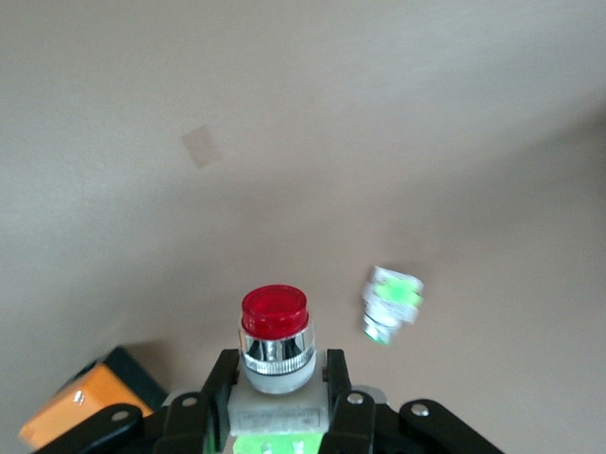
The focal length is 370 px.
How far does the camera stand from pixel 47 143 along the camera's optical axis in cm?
30.1

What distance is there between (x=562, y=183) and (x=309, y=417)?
0.31 metres

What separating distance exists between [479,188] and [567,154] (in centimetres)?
7.7

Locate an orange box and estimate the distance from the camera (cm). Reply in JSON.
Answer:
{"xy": [80, 407], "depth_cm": 29.7}

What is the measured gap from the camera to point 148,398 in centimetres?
34.5

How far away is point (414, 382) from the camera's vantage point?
37.0 centimetres

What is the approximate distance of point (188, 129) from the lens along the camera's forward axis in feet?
0.98

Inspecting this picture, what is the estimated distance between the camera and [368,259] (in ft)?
1.09

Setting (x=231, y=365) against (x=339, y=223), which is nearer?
(x=231, y=365)

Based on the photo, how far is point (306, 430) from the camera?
13.6 centimetres

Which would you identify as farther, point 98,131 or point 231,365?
point 98,131

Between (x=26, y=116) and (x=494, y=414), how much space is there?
20.48 inches

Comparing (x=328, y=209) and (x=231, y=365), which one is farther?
(x=328, y=209)

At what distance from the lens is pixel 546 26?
0.919 ft

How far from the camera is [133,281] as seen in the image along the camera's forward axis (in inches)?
13.22

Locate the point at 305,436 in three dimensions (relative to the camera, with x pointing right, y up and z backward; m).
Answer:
(0.000, -0.078, -0.139)

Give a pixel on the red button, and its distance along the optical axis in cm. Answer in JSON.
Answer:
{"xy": [275, 322], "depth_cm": 12.9}

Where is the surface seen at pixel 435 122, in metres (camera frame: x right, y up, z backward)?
(0.106, 0.089, -0.299)

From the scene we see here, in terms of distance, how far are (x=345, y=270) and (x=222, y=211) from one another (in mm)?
122
